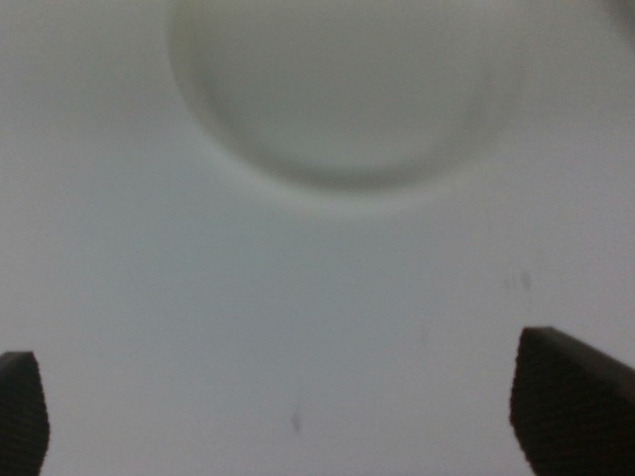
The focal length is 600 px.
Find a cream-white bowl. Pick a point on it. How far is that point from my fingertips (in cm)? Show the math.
Where the fingertips would meet: at (276, 384), depth ≈ 11.9 cm
Cream-white bowl: at (343, 86), depth ≈ 30.2 cm
Forward = object depth - fingertip depth = 30.2 - 11.9 = 18.3 cm
Right of the fingertips ≈ 3.9 cm
Down from the fingertips ≈ -10.7 cm
Straight-line distance = sqrt(forward^2 + right^2 + down^2) = sqrt(18.3^2 + 3.9^2 + (-10.7)^2) = 21.6 cm
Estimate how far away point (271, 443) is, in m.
0.28
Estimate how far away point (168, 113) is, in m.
0.30
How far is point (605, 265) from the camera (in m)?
0.29
